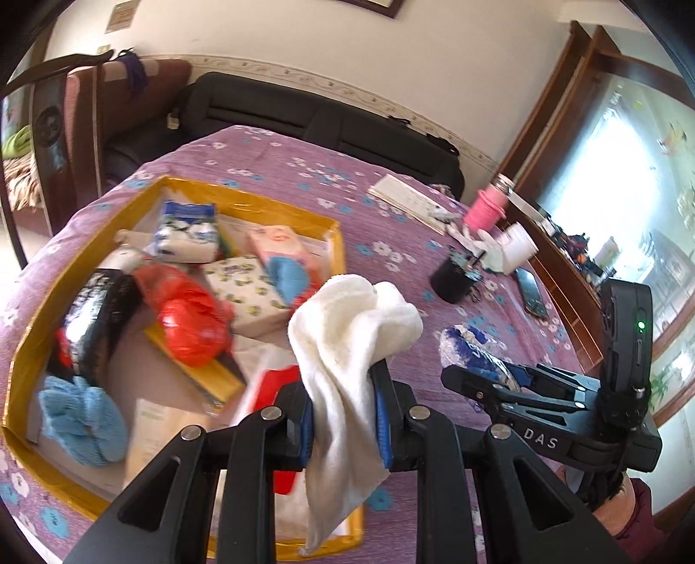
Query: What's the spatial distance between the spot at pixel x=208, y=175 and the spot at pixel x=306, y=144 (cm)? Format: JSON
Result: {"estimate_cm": 40.3}
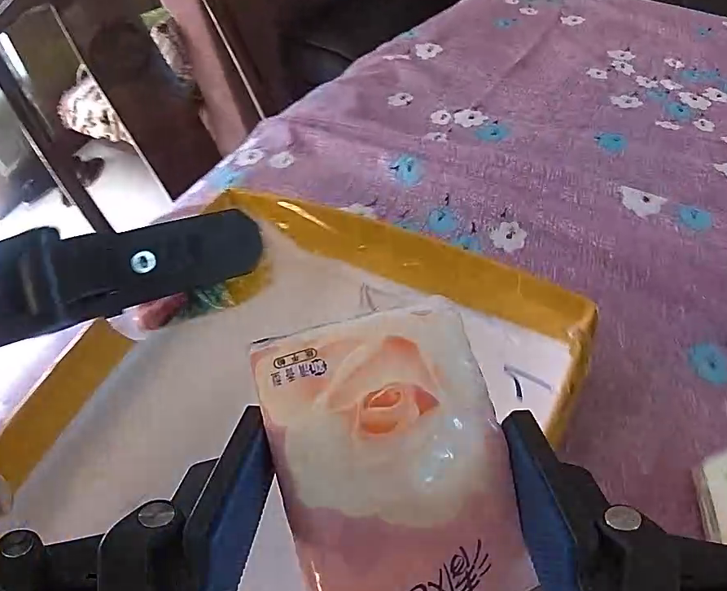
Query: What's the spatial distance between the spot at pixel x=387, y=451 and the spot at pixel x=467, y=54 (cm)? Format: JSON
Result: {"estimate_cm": 42.8}
